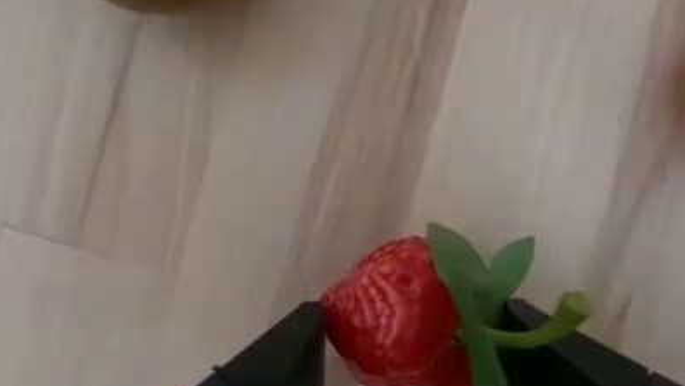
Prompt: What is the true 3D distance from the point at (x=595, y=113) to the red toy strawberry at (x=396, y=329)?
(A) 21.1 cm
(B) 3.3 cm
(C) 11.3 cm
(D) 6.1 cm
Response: (D)

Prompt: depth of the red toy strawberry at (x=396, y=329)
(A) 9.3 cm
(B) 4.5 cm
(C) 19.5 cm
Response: (A)

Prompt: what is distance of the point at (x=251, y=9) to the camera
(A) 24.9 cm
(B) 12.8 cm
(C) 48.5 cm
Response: (B)

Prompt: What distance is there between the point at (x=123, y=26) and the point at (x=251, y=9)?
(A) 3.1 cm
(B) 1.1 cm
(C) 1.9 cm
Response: (A)

